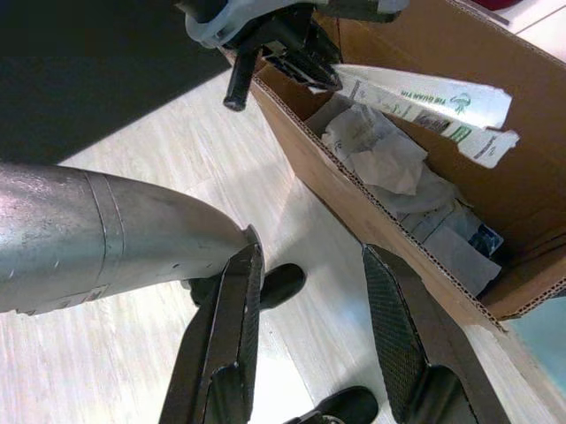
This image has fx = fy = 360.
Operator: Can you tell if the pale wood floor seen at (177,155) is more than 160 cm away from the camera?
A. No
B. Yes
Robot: A.
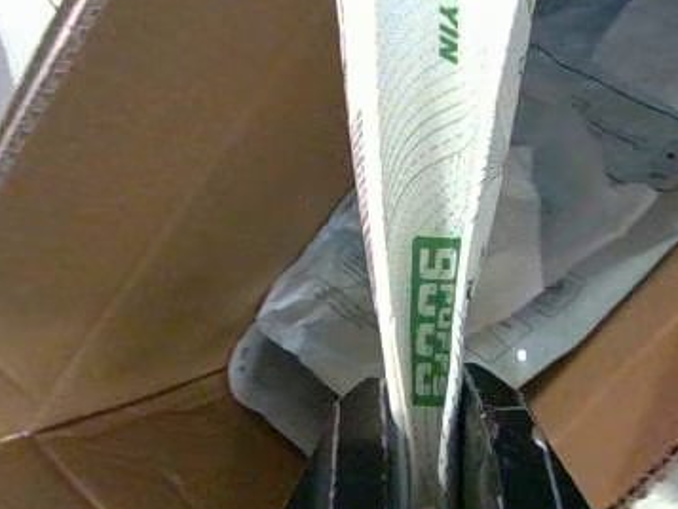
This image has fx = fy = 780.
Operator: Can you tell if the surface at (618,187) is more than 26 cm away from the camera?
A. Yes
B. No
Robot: A.
